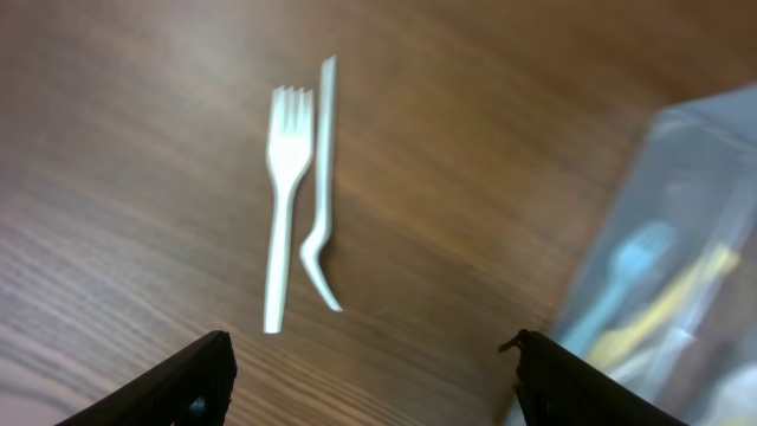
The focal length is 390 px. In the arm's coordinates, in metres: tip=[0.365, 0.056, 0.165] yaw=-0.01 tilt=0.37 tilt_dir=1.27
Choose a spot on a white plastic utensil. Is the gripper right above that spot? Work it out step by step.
White plastic utensil: pixel (319, 236)
Spot straight below the gripper: (350, 235)
Gap right in the image ≈ -0.020 m
Gap up in the image ≈ 0.000 m
Image right, in the arm's axes = (cos(yaw), sin(yaw)) = (cos(-0.01), sin(-0.01)) = (1.000, -0.010)
Image up, in the arm's axes = (-sin(yaw), cos(yaw)) = (0.010, 1.000)
Move = gap right × image right + gap up × image up = -0.020 × (1.000, -0.010) + 0.000 × (0.010, 1.000) = (-0.020, 0.000) m
New position = tip + move = (0.365, 0.056) + (-0.020, 0.000) = (0.345, 0.056) m
Length of the move = √((-0.020)² + 0.000²) = 0.02000 m
Lined up (within 0.02 m)? 0.02000 ≥ 0.02, so no
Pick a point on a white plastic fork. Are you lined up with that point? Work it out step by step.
White plastic fork: pixel (290, 128)
Spot straight below the gripper: (350, 235)
Gap right in the image ≈ -0.040 m
Gap up in the image ≈ 0.073 m
Image right, in the arm's axes = (cos(yaw), sin(yaw)) = (cos(-0.01), sin(-0.01)) = (1.000, -0.010)
Image up, in the arm's axes = (-sin(yaw), cos(yaw)) = (0.010, 1.000)
Move = gap right × image right + gap up × image up = -0.040 × (1.000, -0.010) + 0.073 × (0.010, 1.000) = (-0.039, 0.073) m
New position = tip + move = (0.365, 0.056) + (-0.039, 0.073) = (0.326, 0.129) m
Length of the move = √((-0.039)² + 0.073²) = 0.083 m
Lined up (within 0.02 m)? 0.083 ≥ 0.02, so no
